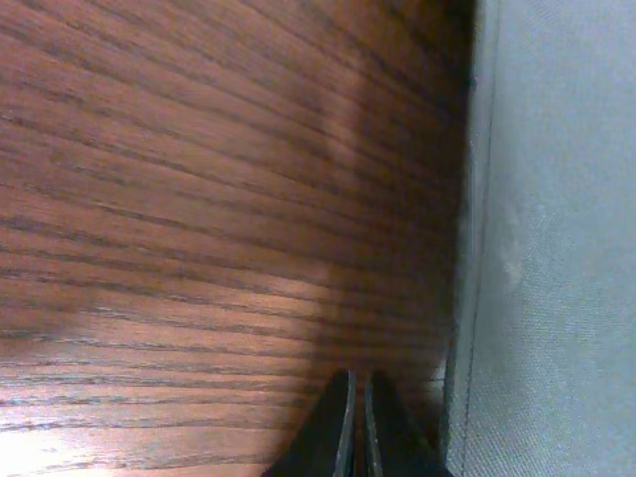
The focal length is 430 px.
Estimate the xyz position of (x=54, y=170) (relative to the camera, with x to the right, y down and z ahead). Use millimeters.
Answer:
(-49, -13, 85)

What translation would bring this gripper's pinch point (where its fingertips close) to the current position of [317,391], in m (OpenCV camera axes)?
(-0.008, 0.013, 0.038)

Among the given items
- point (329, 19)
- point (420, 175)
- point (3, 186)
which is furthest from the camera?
point (420, 175)

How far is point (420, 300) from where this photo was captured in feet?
0.485

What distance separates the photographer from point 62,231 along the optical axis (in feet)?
0.288

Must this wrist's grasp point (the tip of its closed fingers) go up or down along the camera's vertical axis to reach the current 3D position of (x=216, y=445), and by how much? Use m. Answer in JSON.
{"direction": "down", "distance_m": 0.022}

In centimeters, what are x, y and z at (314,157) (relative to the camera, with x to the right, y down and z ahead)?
(-0.1, -2.1, 11.2)

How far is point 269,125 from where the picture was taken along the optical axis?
104mm

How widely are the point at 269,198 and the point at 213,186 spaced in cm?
1.4

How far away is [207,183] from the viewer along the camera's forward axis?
0.100 meters

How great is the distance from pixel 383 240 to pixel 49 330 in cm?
8.6

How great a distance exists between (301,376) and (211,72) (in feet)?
0.281

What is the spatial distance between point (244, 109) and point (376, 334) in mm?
82

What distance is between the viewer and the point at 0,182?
81 millimetres

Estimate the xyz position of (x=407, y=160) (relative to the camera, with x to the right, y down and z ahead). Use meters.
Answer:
(0.027, -0.023, 0.128)

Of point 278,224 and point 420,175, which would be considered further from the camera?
point 420,175

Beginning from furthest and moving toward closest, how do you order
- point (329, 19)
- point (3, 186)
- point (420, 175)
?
1. point (420, 175)
2. point (329, 19)
3. point (3, 186)

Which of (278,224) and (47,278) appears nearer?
(47,278)

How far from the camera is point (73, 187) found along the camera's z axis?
8.7 cm

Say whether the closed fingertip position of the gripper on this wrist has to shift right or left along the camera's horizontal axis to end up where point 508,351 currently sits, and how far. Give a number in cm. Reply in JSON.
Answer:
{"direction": "right", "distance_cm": 4.6}

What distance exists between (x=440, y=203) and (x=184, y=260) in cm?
8.3

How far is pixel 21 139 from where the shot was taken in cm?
8.1

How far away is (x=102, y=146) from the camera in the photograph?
0.287 ft

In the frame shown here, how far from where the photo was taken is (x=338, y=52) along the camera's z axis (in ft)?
0.354

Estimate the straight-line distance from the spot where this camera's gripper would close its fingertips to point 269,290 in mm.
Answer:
35

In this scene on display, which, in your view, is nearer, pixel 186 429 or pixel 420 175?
pixel 186 429

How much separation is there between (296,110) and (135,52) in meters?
0.036
